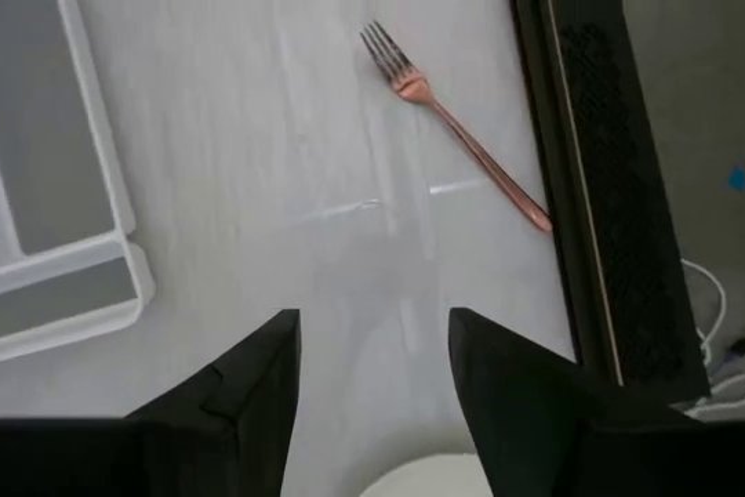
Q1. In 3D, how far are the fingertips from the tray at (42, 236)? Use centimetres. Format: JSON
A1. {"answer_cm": 35.3}

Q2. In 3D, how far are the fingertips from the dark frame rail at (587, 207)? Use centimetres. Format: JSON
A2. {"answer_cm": 28.0}

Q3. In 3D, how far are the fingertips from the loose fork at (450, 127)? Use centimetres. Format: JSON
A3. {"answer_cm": 27.1}

